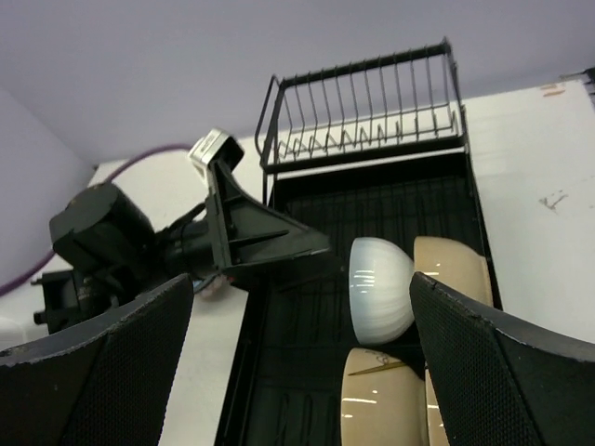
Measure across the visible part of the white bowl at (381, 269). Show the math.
Real size ≈ 10.4 cm
Opposite edges: (381, 239), (381, 343)
Apparent size = 343 - 239 = 104 px
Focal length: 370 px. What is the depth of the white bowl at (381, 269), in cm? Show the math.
Distance from the camera = focal length · real size / apparent size = 370 · 10.4 / 104 = 37.0 cm
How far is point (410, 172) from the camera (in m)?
0.531
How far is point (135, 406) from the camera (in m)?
0.097
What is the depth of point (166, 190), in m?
0.812
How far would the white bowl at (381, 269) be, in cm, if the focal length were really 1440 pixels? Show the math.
Distance from the camera = focal length · real size / apparent size = 1440 · 10.4 / 104 = 144.0 cm
